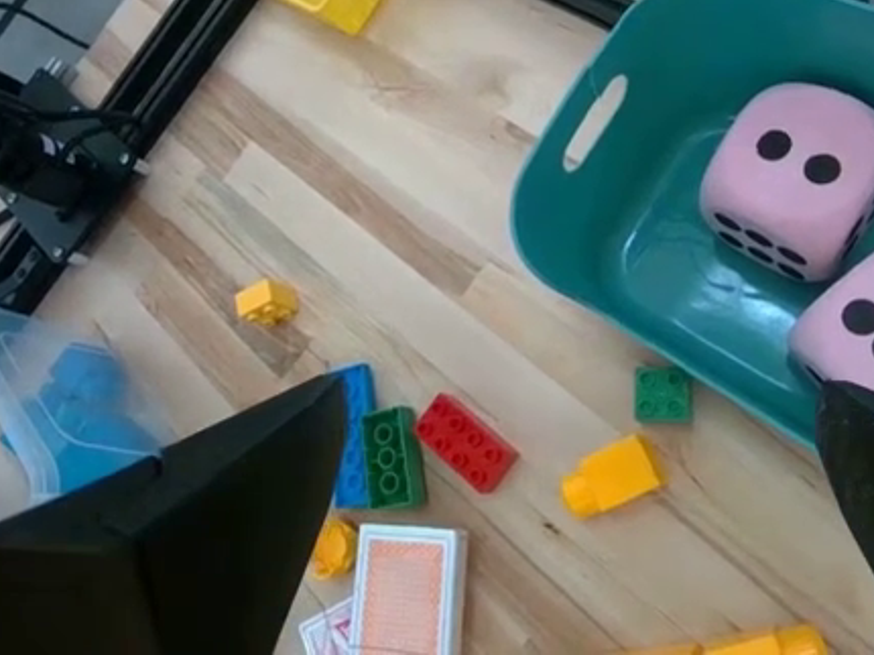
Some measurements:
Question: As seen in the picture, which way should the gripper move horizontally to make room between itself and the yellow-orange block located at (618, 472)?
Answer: Left.

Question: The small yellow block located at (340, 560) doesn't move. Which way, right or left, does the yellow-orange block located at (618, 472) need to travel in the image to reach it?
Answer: Left.

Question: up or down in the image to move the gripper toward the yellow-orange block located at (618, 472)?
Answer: Down.

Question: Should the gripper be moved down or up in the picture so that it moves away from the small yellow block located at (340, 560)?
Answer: Up.

